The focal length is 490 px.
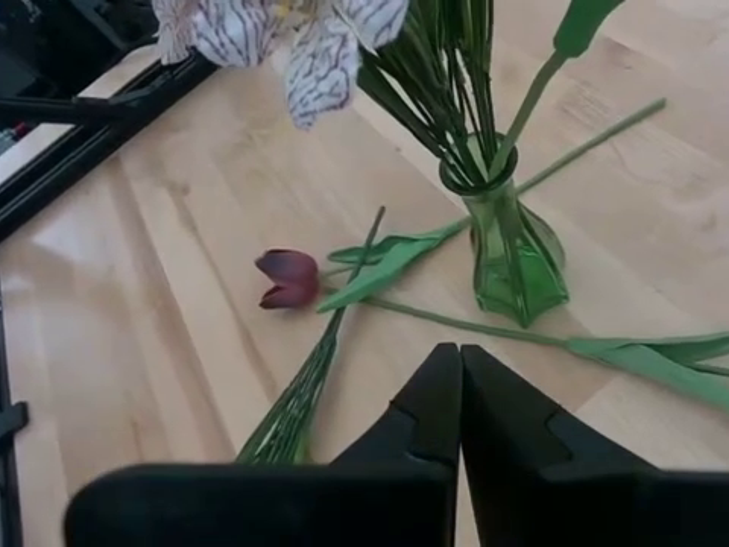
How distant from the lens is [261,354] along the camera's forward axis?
384 millimetres

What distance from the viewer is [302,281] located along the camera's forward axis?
0.373 m

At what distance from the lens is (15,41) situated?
233.0 centimetres

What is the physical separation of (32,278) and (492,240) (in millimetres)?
529

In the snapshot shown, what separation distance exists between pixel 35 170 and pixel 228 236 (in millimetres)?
340

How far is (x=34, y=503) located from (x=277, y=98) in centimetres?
42.4

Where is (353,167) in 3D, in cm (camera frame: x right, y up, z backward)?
(-0.9, 9.3, -43.4)

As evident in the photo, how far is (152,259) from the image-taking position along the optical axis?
495 millimetres

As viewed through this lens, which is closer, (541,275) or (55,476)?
(541,275)

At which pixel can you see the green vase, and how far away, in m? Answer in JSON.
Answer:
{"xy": [512, 263], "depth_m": 0.268}

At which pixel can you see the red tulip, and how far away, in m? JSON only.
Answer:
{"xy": [289, 277], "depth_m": 0.371}

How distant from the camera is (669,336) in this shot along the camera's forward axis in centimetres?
26.2

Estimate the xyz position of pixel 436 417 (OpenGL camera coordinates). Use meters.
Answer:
(0.010, -0.020, -0.068)

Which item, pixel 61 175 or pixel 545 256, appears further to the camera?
pixel 61 175

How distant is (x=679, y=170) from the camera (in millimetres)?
303

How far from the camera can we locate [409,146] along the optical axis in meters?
0.418

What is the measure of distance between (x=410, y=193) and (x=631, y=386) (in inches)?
8.50

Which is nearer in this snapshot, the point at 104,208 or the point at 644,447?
the point at 644,447

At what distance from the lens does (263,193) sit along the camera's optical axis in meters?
0.470
